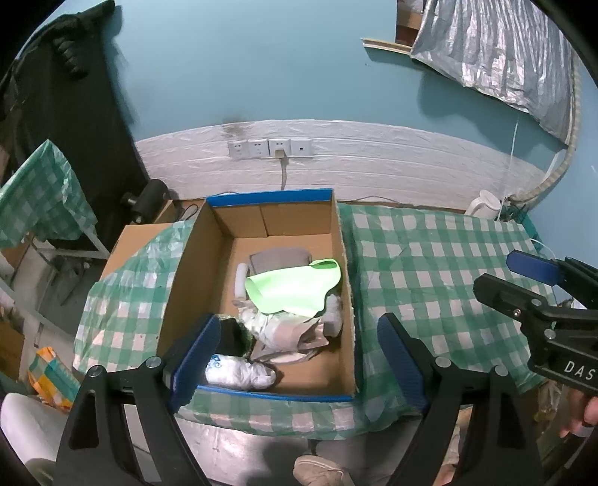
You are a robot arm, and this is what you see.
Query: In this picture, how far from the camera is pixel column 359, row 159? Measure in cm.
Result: 84.4cm
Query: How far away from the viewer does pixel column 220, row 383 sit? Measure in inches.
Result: 9.3in
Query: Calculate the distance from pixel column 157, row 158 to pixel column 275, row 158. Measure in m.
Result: 0.585m
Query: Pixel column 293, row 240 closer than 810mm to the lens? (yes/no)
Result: Yes
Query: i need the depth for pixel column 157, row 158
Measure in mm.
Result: 887mm
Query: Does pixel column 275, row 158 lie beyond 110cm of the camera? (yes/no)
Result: No
